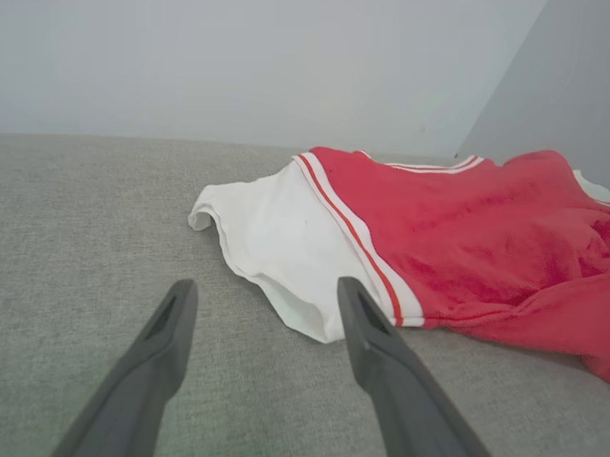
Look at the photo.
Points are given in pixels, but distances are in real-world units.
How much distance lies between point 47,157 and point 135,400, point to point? I get 9.8 inches.
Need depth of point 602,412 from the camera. It's about 7.3 inches away.
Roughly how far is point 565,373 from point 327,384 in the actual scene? Straight line: 5.6 inches.
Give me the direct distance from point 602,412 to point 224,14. About 19.7 inches apart.
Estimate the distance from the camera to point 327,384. It's roughly 6.1 inches from the lens.
